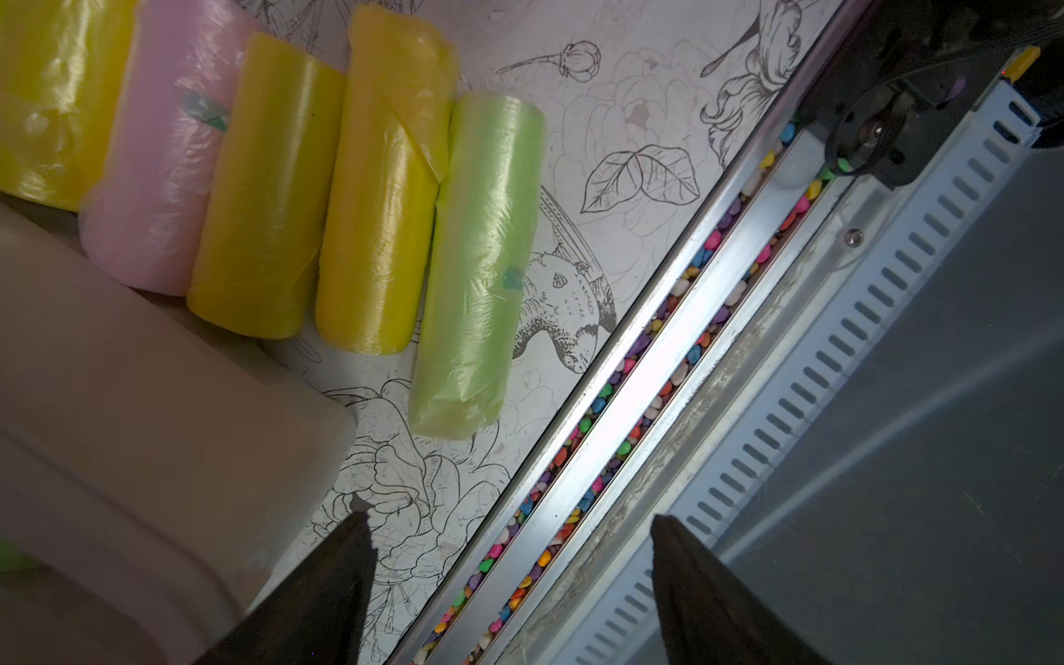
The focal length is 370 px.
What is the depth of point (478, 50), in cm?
20.0
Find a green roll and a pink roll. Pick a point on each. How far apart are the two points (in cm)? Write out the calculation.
Green roll: at (489, 190), depth ~ 16.9 cm
Pink roll: at (146, 206), depth ~ 17.1 cm
Gap across the image ~ 15.8 cm
Depth gap = 17.1 - 16.9 = 0.2 cm
Straight-line distance = sqrt(gap across the image**2 + depth gap**2) = sqrt(15.8**2 + 0.2**2) = 15.8 cm
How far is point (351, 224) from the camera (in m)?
0.17
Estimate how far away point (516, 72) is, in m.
0.20
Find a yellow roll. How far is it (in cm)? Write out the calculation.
Position in the image: (389, 172)
Opposite edges: (334, 174), (438, 187)
Size in the image = sqrt((438 - 334)**2 + (187 - 174)**2) = 105 px
Actual size ~ 4.8 cm
Distance = focal length * actual size / size in the image = 370 * 4.8 / 105 = 16.9 cm
